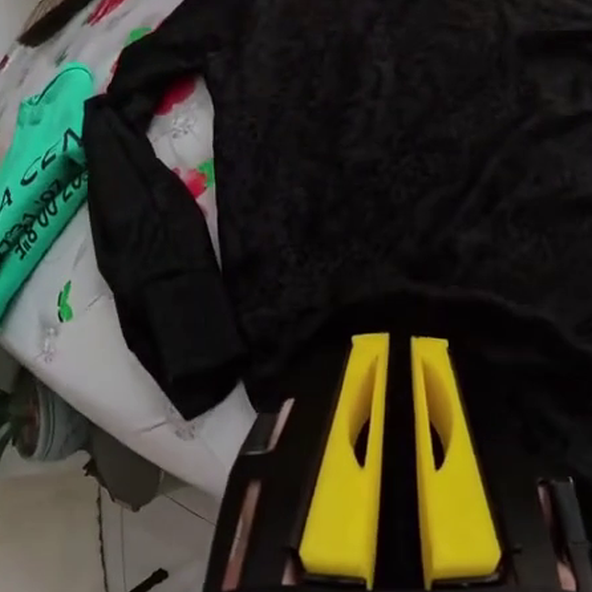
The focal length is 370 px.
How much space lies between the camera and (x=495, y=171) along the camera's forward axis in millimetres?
186

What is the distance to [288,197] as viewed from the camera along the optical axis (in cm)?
24.2

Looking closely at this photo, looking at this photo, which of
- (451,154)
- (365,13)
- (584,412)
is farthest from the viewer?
(365,13)

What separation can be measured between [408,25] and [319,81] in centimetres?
7.8

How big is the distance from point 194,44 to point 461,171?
293 millimetres

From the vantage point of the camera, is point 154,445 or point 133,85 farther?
point 133,85

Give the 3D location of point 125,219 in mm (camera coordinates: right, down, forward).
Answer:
(-136, -60, 285)

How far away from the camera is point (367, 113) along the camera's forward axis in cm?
23.4

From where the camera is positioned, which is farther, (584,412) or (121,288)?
(121,288)

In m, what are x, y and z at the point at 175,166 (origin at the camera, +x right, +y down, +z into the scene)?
(-0.108, -0.110, 0.316)

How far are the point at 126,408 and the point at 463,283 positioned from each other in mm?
264

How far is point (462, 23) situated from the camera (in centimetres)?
21.4

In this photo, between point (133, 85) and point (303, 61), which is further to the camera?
point (133, 85)

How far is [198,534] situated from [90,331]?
1316mm

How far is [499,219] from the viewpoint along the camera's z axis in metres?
0.18

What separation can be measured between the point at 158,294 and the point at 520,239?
210 millimetres

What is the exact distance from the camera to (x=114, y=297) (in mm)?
267

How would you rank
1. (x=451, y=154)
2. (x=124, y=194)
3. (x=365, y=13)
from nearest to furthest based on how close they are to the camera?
(x=451, y=154)
(x=365, y=13)
(x=124, y=194)

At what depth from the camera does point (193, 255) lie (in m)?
0.24

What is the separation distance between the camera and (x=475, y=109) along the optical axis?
0.20 metres

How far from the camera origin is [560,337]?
5.90 inches

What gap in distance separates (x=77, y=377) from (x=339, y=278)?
269mm

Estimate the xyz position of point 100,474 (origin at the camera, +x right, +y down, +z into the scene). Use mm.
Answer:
(-579, 462, 924)
